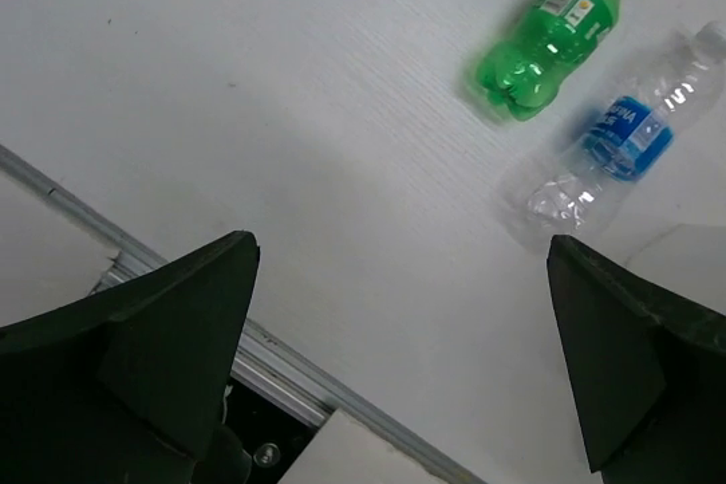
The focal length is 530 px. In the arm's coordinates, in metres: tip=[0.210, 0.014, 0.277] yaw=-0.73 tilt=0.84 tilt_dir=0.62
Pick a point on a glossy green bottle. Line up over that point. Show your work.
Glossy green bottle: at (523, 73)
Where the gripper would land: (333, 182)
Offset right in the picture ~ 0.136 m
Offset up in the picture ~ 0.082 m
Picture right, in the arm's axes = (cos(yaw), sin(yaw)) = (cos(-0.73), sin(-0.73)) = (0.745, -0.667)
Picture up, in the arm's axes = (-sin(yaw), cos(yaw)) = (0.667, 0.745)
Move = offset right * picture right + offset up * picture up = 0.136 * (0.745, -0.667) + 0.082 * (0.667, 0.745) = (0.156, -0.030) m
New position = tip + move = (0.210, 0.014) + (0.156, -0.030) = (0.366, -0.016) m
Distance to move = sqrt(0.156**2 + (-0.030)**2) = 0.159 m
Already lined up (within 0.02 m)? 0.159 >= 0.02, so no
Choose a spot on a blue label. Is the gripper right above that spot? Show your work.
Blue label: at (626, 141)
Where the gripper would land: (333, 182)
Offset right in the picture ~ 0.216 m
Offset up in the picture ~ 0.031 m
Picture right, in the arm's axes = (cos(yaw), sin(yaw)) = (cos(-0.73), sin(-0.73)) = (0.745, -0.667)
Picture up, in the arm's axes = (-sin(yaw), cos(yaw)) = (0.667, 0.745)
Move = offset right * picture right + offset up * picture up = 0.216 * (0.745, -0.667) + 0.031 * (0.667, 0.745) = (0.182, -0.121) m
New position = tip + move = (0.210, 0.014) + (0.182, -0.121) = (0.392, -0.107) m
Distance to move = sqrt(0.182**2 + (-0.121)**2) = 0.219 m
Lined up (within 0.02 m)? 0.219 >= 0.02, so no
